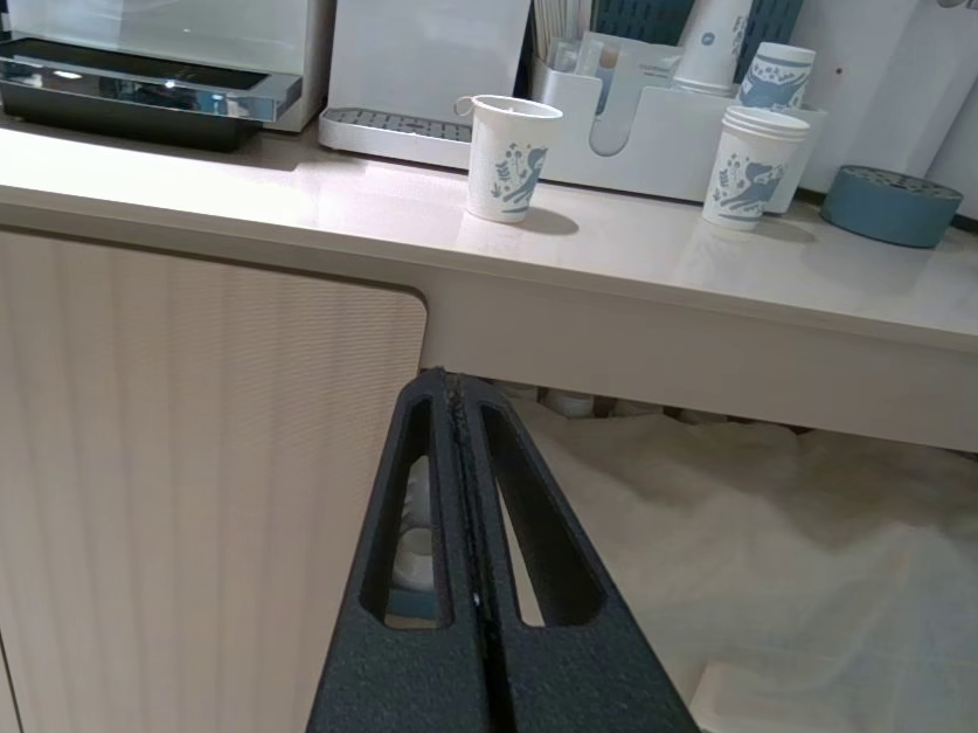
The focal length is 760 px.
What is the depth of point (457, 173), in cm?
75.2
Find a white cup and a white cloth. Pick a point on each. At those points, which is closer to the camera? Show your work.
White cup: at (782, 66), depth ≈ 73.1 cm
White cloth: at (818, 553), depth ≈ 84.0 cm
Depths: 73.1 < 84.0
Closer: white cup
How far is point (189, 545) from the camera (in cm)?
74.3
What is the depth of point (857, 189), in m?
0.776
